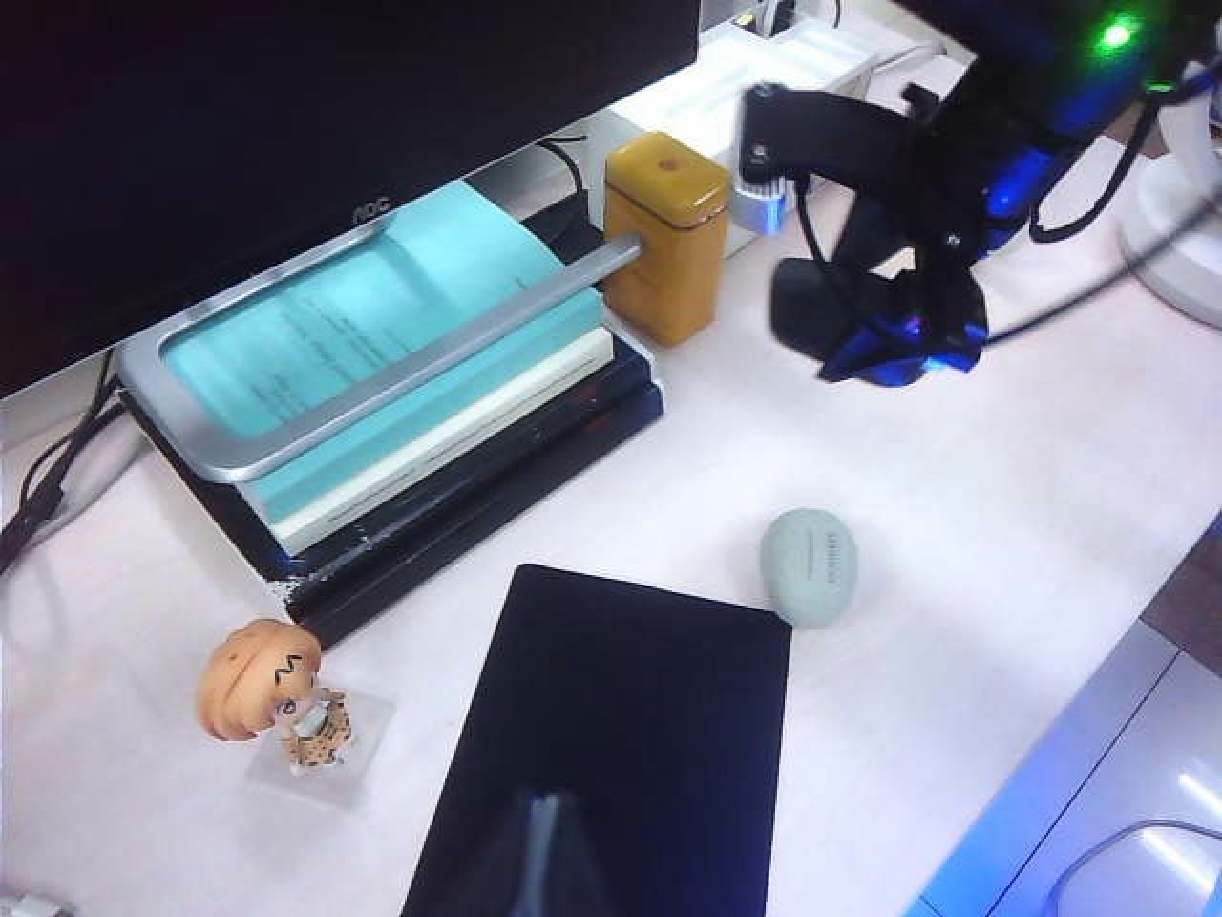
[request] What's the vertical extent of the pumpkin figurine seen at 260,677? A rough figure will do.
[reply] It's 126 millimetres tall.
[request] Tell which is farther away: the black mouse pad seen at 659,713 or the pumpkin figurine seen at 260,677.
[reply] The black mouse pad sits farther back.
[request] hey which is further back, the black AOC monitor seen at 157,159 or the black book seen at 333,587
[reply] The black book is further.
